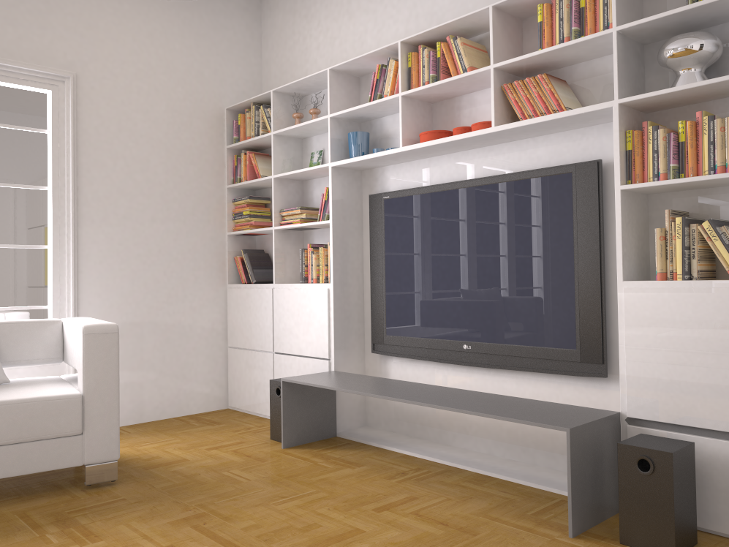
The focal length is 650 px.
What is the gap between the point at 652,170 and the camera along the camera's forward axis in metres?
2.84

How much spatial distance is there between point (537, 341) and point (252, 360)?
7.94ft

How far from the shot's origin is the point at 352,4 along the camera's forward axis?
15.6 ft

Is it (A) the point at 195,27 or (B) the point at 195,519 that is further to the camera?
(A) the point at 195,27

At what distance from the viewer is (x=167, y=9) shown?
5012 mm

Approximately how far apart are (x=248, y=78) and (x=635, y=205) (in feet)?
11.9

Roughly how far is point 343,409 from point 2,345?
209 centimetres

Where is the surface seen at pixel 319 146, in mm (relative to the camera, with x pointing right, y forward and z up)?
(-344, 4899, 962)

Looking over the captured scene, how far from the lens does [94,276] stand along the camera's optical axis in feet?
15.1

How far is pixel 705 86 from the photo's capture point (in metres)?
2.65

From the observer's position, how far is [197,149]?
5175 mm

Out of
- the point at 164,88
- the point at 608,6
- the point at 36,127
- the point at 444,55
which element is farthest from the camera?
the point at 164,88

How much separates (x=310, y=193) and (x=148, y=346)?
168 centimetres

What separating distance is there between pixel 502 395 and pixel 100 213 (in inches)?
122

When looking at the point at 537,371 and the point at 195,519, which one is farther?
the point at 537,371

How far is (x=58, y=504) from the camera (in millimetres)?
3085

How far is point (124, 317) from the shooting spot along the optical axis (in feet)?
15.6

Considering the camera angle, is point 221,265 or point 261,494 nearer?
point 261,494

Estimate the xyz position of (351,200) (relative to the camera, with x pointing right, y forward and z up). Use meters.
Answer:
(-0.09, 4.47, 0.51)

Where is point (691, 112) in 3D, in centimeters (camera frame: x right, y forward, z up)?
(148, 293, 73)

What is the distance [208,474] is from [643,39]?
10.2 ft

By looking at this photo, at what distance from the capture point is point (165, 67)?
5.00 metres

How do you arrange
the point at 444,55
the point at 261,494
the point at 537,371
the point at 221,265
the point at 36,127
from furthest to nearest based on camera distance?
the point at 221,265 > the point at 36,127 > the point at 444,55 > the point at 537,371 > the point at 261,494
